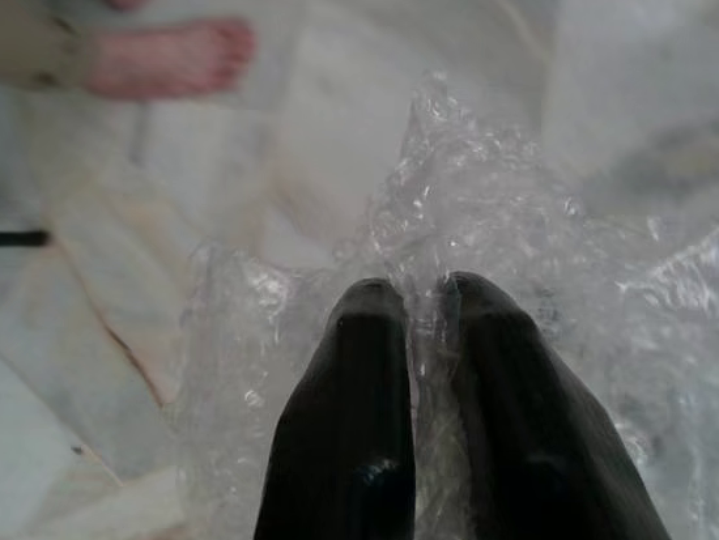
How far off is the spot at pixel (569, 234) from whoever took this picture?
Around 11.6 cm

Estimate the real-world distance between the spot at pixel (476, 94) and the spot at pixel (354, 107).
Around 16.0 cm

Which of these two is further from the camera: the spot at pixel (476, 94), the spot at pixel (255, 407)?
The spot at pixel (476, 94)

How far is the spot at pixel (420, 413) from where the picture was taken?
Around 8.4 cm

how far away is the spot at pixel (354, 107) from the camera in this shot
Around 69.8 cm

